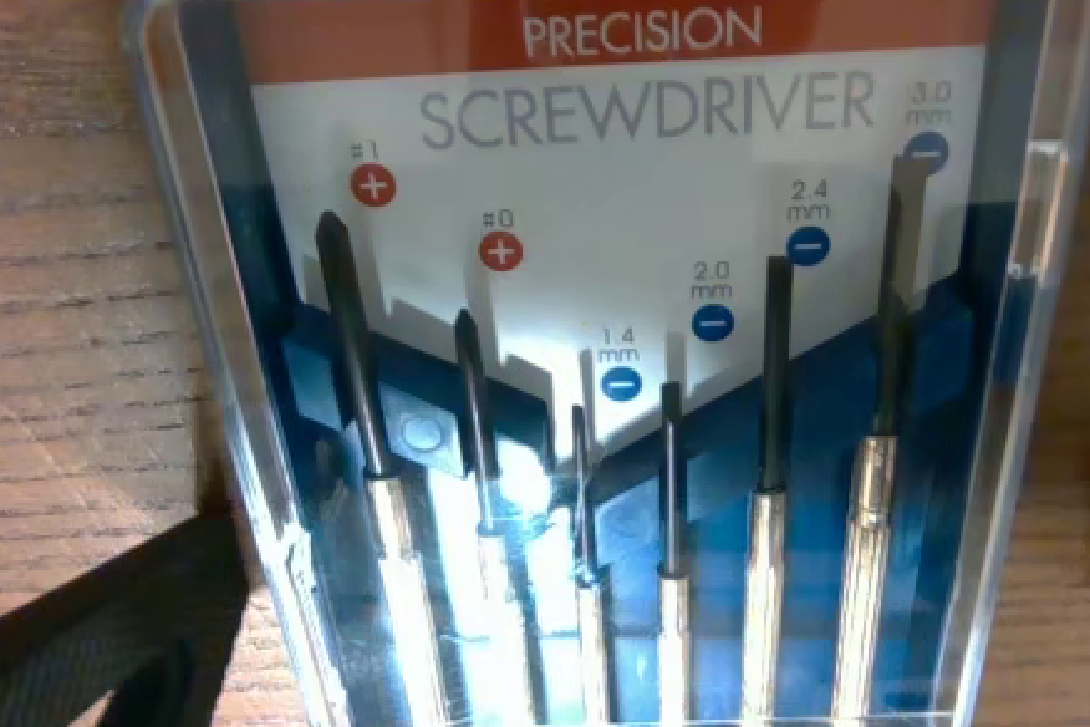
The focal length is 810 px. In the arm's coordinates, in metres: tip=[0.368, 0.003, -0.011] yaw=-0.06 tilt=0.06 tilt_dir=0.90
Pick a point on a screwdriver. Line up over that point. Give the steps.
Screwdriver: pixel (354, 364)
Where the gripper would land: (613, 584)
Offset right in the picture: about -0.026 m
Offset up in the picture: about 0.031 m
Picture right, in the arm's axes = (cos(yaw), sin(yaw)) = (cos(-0.06), sin(-0.06)) = (0.998, -0.060)
Picture up, in the arm's axes = (-sin(yaw), cos(yaw)) = (0.060, 0.998)
Move = offset right * picture right + offset up * picture up = -0.026 * (0.998, -0.060) + 0.031 * (0.060, 0.998) = (-0.024, 0.032) m
New position = tip + move = (0.368, 0.003) + (-0.024, 0.032) = (0.344, 0.035) m
Length of the move = sqrt((-0.024)^2 + 0.032^2) = 0.040 m
Lined up before the move (within 0.02 m)? 0.040 >= 0.02, so no
